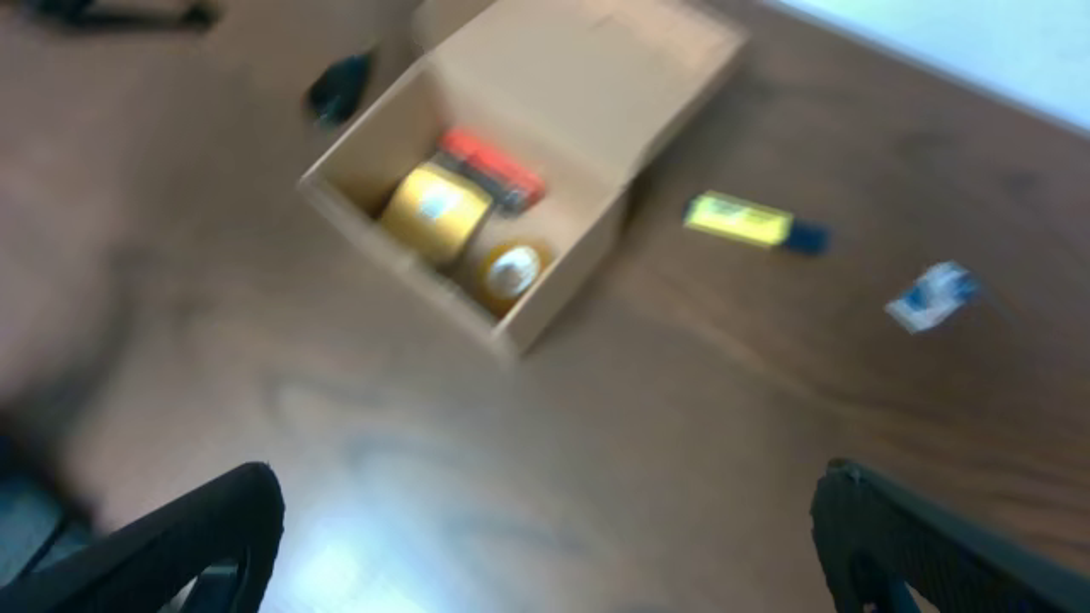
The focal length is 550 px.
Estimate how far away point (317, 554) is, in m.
0.417
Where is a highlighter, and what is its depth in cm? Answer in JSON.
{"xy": [755, 223], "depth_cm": 46.0}
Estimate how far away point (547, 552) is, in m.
0.407
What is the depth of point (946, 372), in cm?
42.6
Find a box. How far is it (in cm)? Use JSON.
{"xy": [588, 68], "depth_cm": 42.4}
